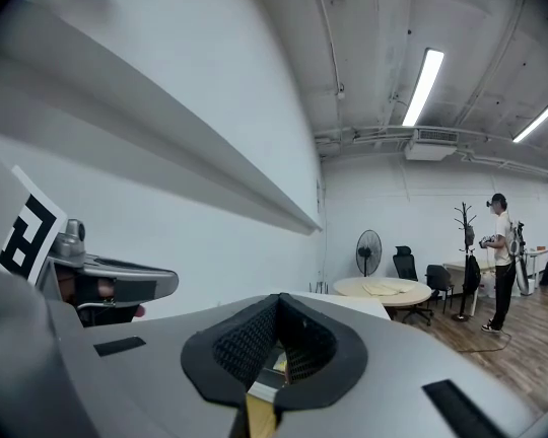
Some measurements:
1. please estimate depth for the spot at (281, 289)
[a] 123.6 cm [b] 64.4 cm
a
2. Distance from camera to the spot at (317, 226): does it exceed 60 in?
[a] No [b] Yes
b
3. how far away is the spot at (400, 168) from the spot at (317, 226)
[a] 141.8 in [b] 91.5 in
b
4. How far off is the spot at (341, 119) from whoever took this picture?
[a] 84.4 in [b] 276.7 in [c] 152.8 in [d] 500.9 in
a
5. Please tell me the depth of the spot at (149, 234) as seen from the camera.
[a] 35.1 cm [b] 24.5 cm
a
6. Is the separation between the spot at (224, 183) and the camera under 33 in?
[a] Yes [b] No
a
